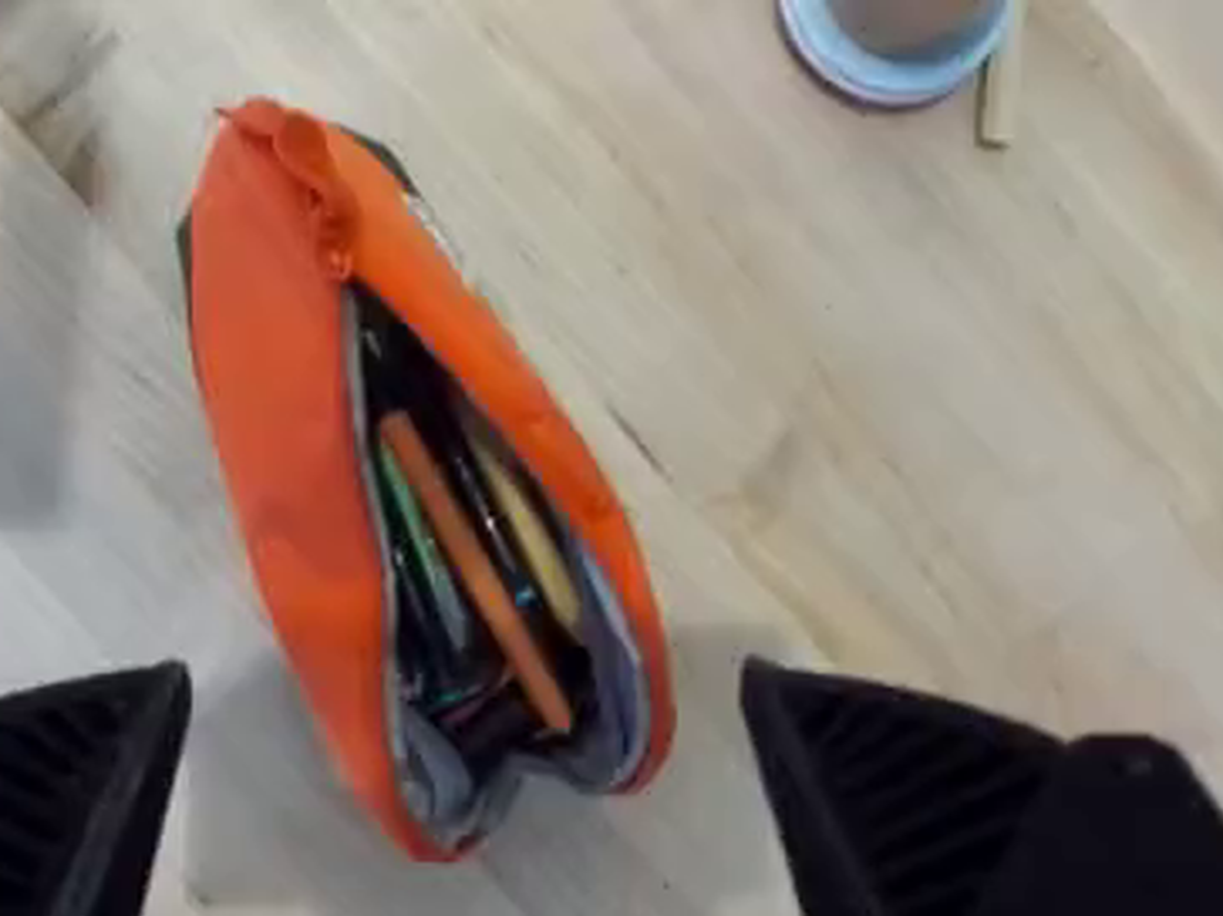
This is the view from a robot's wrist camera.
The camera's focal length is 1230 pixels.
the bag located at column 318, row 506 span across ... 10.0 cm
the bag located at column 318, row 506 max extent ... 21.3 cm
